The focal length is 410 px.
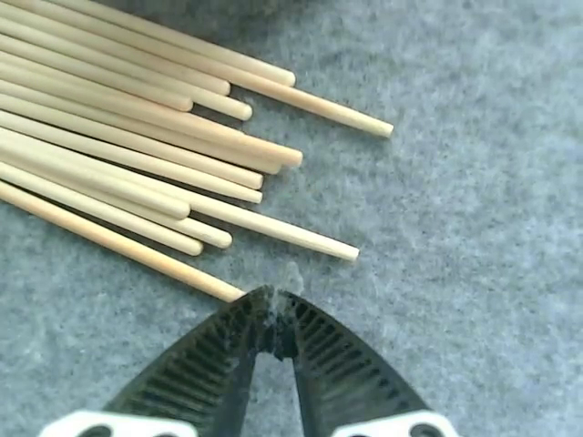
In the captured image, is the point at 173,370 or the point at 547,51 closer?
the point at 173,370

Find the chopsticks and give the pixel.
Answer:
(138,155)

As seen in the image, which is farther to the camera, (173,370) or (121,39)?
(121,39)

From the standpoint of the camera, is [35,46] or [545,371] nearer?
[545,371]

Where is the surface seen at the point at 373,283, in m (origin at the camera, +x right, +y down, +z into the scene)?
(0.024, 0.022, 0.137)

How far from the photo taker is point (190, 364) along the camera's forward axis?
0.09m

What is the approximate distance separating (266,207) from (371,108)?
5.1cm

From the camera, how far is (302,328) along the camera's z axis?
109 mm

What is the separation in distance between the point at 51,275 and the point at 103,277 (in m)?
0.02

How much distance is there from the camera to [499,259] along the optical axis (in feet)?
0.45

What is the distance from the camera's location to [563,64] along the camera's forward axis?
14.5 cm

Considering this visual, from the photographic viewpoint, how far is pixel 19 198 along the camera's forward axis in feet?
0.47

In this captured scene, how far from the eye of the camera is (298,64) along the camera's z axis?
0.495 ft

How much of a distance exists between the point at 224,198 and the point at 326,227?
3.7 centimetres

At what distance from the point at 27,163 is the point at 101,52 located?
48mm

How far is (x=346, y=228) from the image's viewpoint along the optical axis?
140mm

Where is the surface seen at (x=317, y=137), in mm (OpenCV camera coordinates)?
(5, -29, 146)

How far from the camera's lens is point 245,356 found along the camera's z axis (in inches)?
3.85
